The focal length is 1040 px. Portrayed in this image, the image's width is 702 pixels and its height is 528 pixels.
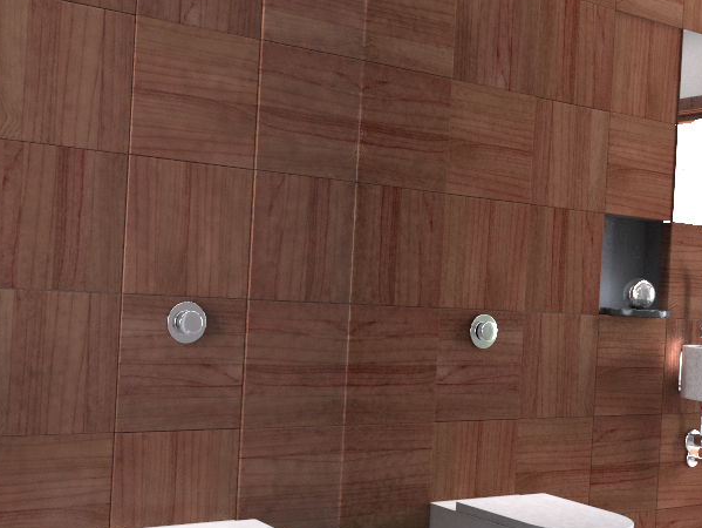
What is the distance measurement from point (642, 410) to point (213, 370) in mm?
1083

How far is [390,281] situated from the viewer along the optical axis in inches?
101

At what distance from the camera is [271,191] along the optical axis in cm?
259

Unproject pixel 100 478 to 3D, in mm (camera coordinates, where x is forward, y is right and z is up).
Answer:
(2373, -569, -486)

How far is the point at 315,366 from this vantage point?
2.66 m

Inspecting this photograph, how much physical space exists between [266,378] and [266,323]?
137 mm

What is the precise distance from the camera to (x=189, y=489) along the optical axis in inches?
97.8

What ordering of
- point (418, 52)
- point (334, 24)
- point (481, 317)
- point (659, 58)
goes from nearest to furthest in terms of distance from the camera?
1. point (659, 58)
2. point (481, 317)
3. point (418, 52)
4. point (334, 24)

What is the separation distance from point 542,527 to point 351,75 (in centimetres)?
127

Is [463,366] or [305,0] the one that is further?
[305,0]

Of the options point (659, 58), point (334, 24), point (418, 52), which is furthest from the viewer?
point (334, 24)

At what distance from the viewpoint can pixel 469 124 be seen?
7.67 ft

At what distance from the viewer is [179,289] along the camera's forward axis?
247cm

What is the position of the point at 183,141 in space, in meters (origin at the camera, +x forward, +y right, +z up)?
(2.47, -0.39, 0.29)

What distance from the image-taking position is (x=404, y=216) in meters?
2.53

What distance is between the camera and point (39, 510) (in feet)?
7.55

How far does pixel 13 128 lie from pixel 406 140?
0.90 m

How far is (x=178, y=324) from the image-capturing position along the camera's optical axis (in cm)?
244

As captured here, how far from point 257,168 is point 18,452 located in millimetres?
861

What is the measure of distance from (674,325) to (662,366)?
8 centimetres

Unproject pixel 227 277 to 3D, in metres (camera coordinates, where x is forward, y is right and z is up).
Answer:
(2.54, -0.30, -0.03)

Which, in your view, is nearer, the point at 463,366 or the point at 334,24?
the point at 463,366

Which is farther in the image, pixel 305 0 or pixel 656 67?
pixel 305 0
